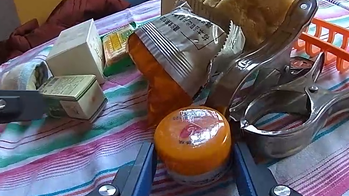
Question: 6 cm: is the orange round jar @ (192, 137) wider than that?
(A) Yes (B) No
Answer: B

